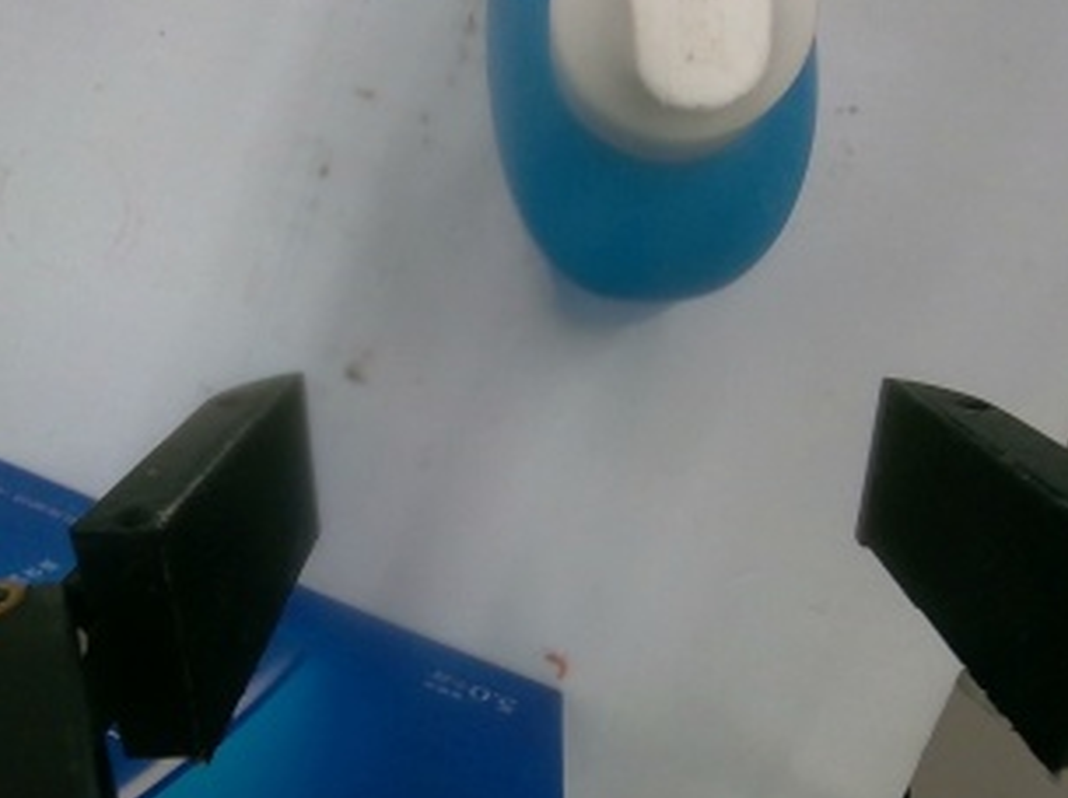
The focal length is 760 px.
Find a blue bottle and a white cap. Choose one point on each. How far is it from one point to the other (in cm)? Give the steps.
Blue bottle: at (656, 183), depth ≈ 10.6 cm
White cap: at (677, 47), depth ≈ 8.4 cm
Offset in the image plane ≈ 0.9 cm
Depth offset = 10.6 - 8.4 = 2.2 cm
Total distance = √(offset in the image plane² + depth offset²) = √(0.9² + 2.2²) = 2.4 cm
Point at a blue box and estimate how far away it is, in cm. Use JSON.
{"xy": [383, 726], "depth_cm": 22.9}
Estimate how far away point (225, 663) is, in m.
0.080
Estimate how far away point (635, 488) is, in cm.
28.8
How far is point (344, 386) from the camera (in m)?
0.289
